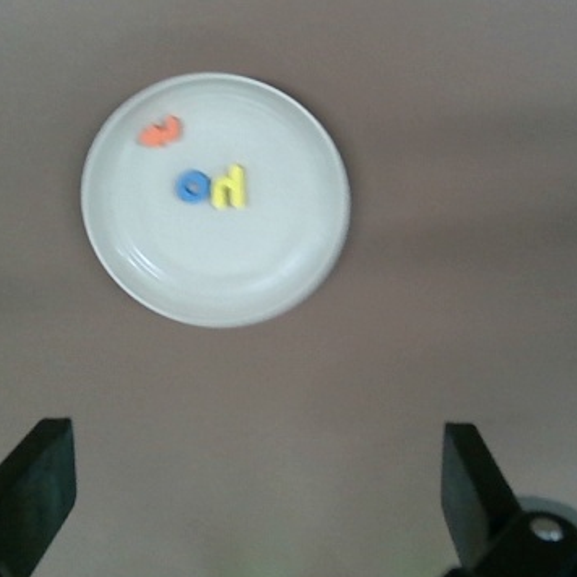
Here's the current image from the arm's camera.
1. My hand camera: how far up or down to the orange letter from my aim?
A correction of 8.2cm up.
2. In the left-right direction, how far is the orange letter from the fingers?
About 9.5cm left.
3. Is the separation between the beige plate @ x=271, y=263 and the tool tip below 80cm? (yes/no)
yes
